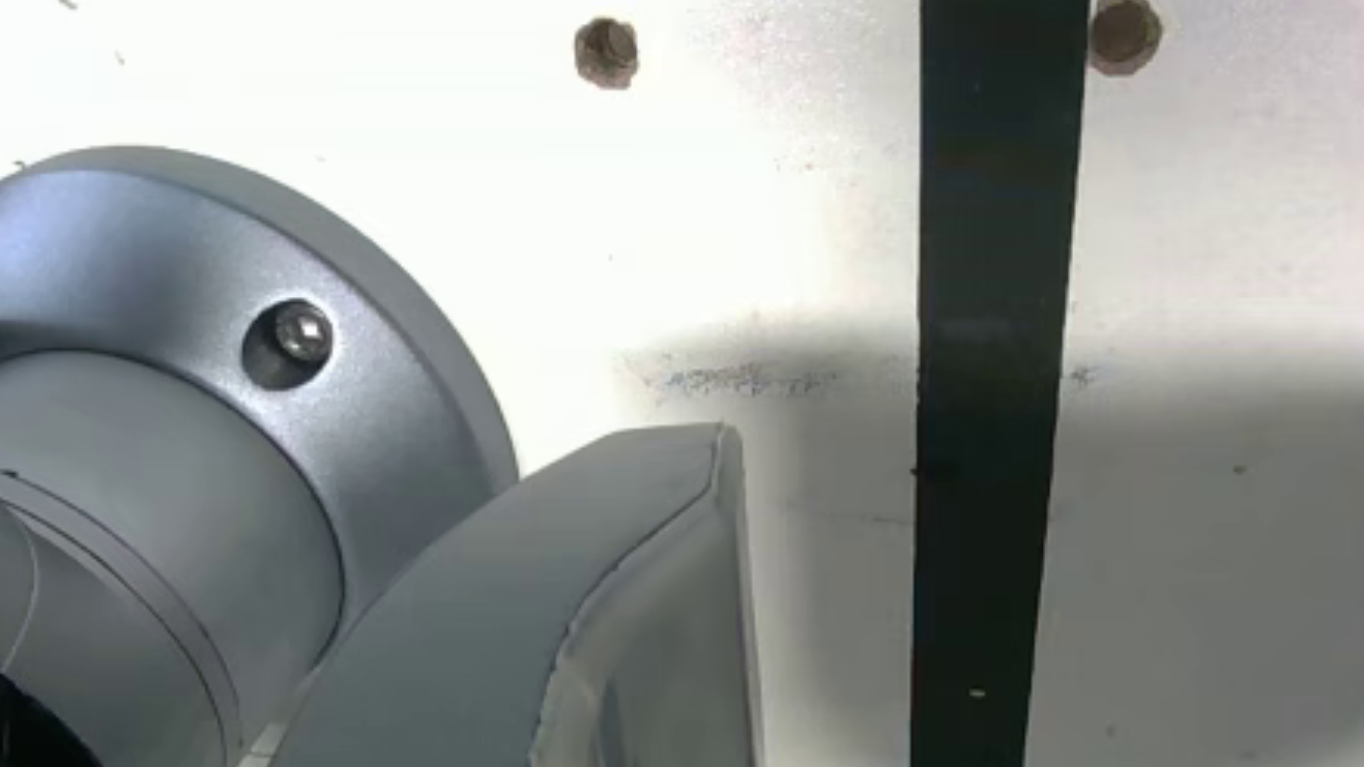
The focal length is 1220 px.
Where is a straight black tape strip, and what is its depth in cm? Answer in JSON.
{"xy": [1002, 10], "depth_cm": 14.5}
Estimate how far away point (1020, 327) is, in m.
0.168
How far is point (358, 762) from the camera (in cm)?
8.0
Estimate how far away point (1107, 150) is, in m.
0.152
